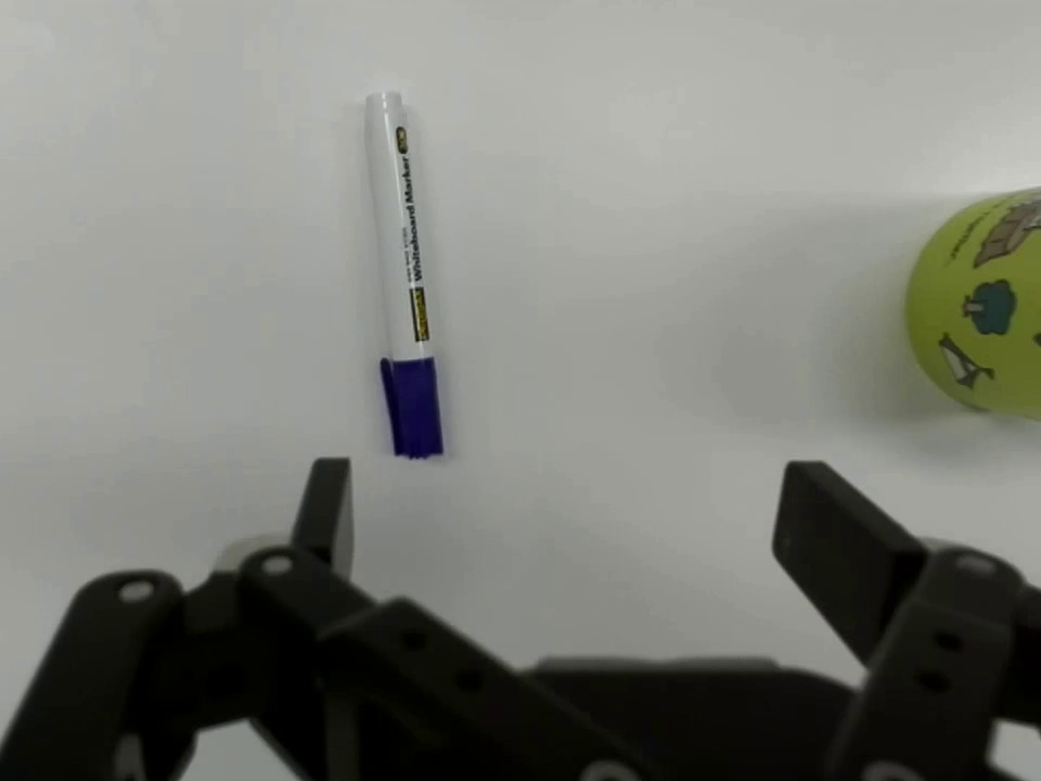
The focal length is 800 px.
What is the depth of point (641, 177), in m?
0.288
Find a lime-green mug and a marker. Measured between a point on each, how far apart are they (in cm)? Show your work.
Lime-green mug: pixel (1011, 274), depth ≈ 25.0 cm
Marker: pixel (409, 365), depth ≈ 28.9 cm
Offset in the image plane ≈ 19.2 cm
Depth offset = 28.9 - 25.0 = 3.9 cm
Straight-line distance = √(offset in the image plane² + depth offset²) = √(19.2² + 3.9²) = 19.6 cm
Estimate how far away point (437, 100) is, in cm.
28.1
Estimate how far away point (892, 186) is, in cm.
29.1
